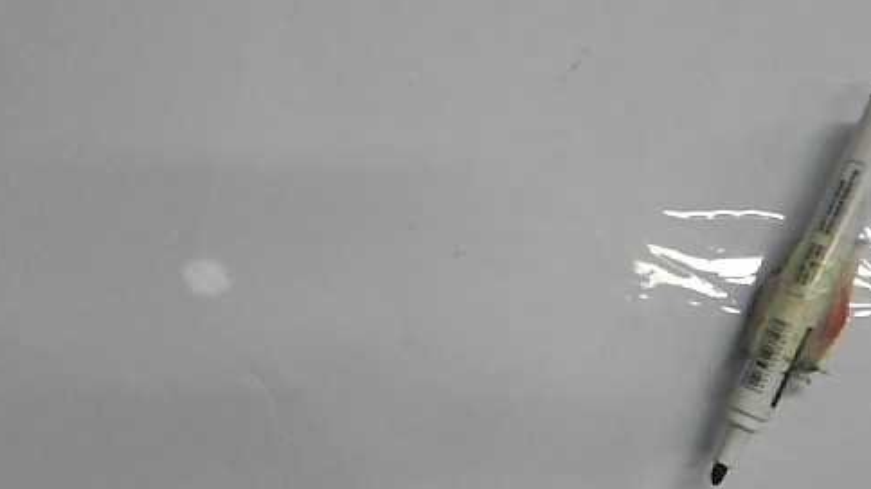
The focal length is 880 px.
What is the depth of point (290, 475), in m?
0.302
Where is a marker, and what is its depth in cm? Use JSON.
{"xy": [801, 308], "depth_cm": 27.4}
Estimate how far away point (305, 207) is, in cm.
29.1
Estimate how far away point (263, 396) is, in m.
0.298
